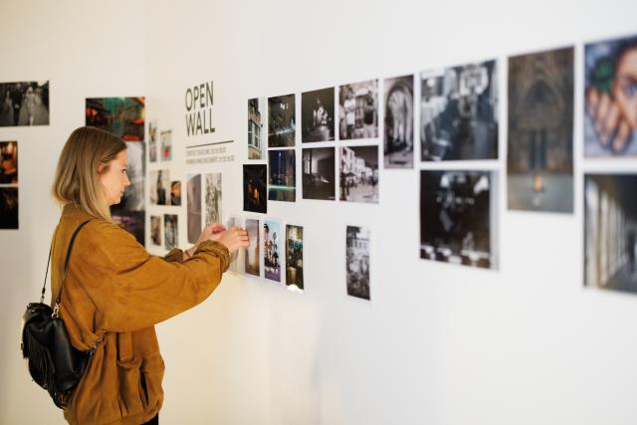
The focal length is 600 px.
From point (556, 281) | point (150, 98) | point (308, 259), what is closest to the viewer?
point (556, 281)

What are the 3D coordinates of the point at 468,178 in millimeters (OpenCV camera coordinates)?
(377, -85, 1512)

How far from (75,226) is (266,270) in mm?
753

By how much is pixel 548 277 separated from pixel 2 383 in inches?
145

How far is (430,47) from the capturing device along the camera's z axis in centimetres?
163

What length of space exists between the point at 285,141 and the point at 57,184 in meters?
0.85

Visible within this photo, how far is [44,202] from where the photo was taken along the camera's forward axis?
379 cm

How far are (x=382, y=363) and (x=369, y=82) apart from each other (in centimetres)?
87

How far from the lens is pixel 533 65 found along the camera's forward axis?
1.35 meters

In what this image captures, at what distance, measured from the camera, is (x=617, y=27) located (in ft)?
4.00

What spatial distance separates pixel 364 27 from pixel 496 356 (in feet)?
3.46

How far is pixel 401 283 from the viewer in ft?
5.81

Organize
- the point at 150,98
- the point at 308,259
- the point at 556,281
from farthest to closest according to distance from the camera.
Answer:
1. the point at 150,98
2. the point at 308,259
3. the point at 556,281

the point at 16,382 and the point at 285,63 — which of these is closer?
the point at 285,63

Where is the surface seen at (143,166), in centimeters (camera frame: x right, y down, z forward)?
(-106, -28, 366)

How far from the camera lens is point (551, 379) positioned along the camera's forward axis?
4.55ft

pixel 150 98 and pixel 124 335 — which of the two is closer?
pixel 124 335

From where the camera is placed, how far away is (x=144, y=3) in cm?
359

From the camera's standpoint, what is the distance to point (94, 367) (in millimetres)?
2152

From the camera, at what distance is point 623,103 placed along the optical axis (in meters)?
1.20

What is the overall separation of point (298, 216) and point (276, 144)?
0.30m

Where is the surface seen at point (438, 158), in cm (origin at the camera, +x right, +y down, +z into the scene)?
(32, -14, 160)
